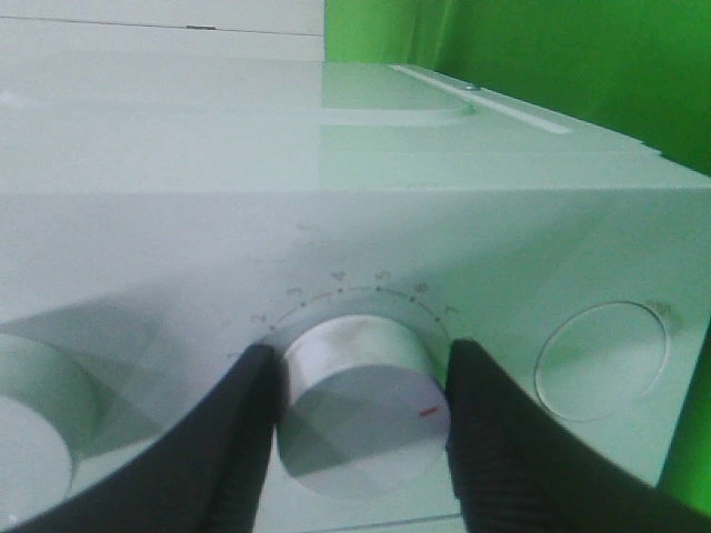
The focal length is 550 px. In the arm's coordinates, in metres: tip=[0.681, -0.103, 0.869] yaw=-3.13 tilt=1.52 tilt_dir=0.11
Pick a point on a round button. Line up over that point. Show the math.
Round button: pixel (604, 356)
Spot straight below the gripper: (357, 390)
Gap right in the picture ≈ -0.007 m (as if seen from straight overhead; perspective puts the point's pixel right of the landing spot)
Gap up in the picture ≈ 0.002 m
Picture right, in the arm's axes = (cos(yaw), sin(yaw)) = (cos(-3.13), sin(-3.13)) = (-1.000, -0.012)
Picture up, in the arm's axes = (-sin(yaw), cos(yaw)) = (0.012, -1.000)
Move = gap right × picture right + gap up × picture up = -0.007 × (-1.000, -0.012) + 0.002 × (0.012, -1.000) = (0.007, -0.002) m
Target = tip + move = (0.681, -0.103) + (0.007, -0.002) = (0.688, -0.105) m
Distance to move = √(0.007² + (-0.002)²) = 0.007 m
Lined up already (within 0.02 m)? 0.007 < 0.02, so yes
